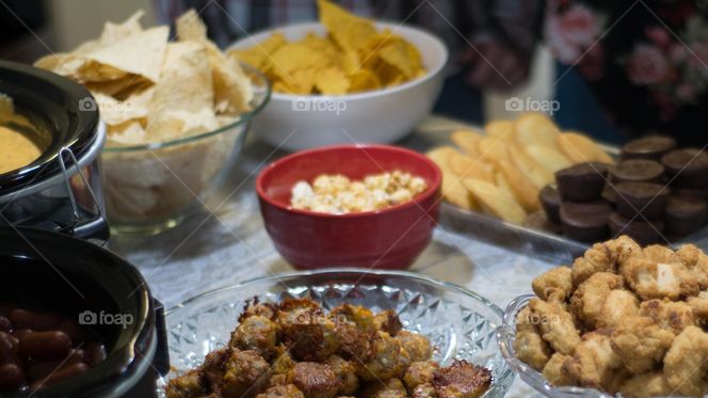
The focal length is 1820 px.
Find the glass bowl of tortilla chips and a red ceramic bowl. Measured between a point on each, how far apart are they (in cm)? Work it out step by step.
Glass bowl of tortilla chips: pixel (164, 117), depth ~ 174.7 cm
Red ceramic bowl: pixel (350, 228), depth ~ 167.3 cm
Gap in the image plane ~ 21.6 cm
Depth gap = 174.7 - 167.3 = 7.4 cm
Total distance = sqrt(gap in the image plane**2 + depth gap**2) = sqrt(21.6**2 + 7.4**2) = 22.8 cm
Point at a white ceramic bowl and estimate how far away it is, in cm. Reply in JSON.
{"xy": [354, 107], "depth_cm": 192.2}
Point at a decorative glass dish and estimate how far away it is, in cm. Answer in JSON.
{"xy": [330, 288], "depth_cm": 159.3}
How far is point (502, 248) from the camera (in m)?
1.786
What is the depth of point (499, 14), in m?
2.442
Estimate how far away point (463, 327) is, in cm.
155.9
